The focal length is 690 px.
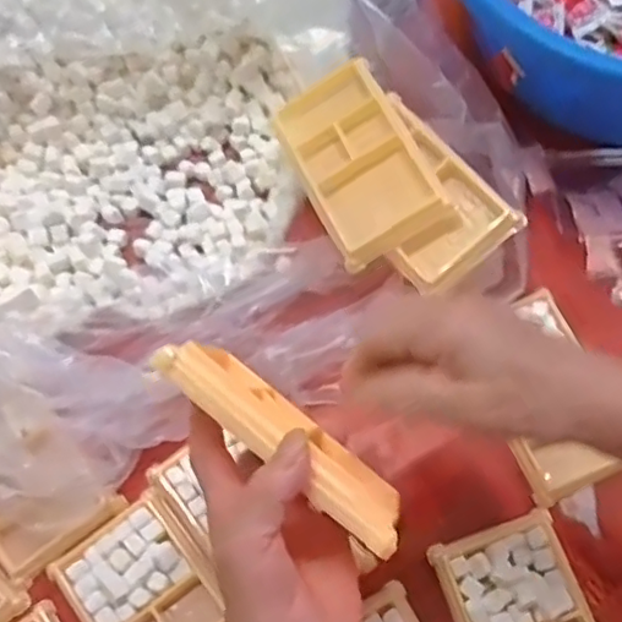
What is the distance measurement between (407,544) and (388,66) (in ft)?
1.093

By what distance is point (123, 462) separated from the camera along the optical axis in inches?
17.21

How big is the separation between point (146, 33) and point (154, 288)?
0.576 feet

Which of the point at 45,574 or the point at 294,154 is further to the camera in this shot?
the point at 294,154

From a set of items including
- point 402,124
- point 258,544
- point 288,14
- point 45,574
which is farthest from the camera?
point 288,14

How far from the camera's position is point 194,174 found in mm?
553

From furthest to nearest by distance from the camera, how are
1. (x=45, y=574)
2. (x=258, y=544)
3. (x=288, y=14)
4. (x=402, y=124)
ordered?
(x=288, y=14) > (x=402, y=124) > (x=45, y=574) > (x=258, y=544)

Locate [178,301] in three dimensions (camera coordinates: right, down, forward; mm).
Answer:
(-91, -5, 489)

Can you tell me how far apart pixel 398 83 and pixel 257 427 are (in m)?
0.306

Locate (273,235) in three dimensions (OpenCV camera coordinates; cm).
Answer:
(-2.6, -5.4, 51.7)

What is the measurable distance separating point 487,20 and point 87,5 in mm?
283

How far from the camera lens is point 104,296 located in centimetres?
50.8

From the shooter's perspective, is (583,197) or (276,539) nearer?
(276,539)

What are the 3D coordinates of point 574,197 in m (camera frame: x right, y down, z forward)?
(0.201, -0.086, 0.521)

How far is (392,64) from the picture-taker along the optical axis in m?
0.508

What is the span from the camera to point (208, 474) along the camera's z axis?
339 millimetres

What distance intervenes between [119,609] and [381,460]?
18.2 cm

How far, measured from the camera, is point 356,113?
0.477 metres

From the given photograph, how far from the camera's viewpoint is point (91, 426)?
1.431 ft

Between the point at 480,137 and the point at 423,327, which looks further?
the point at 480,137

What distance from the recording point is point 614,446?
29.1 centimetres

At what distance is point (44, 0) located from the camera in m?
0.536

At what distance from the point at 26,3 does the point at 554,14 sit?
0.379 m
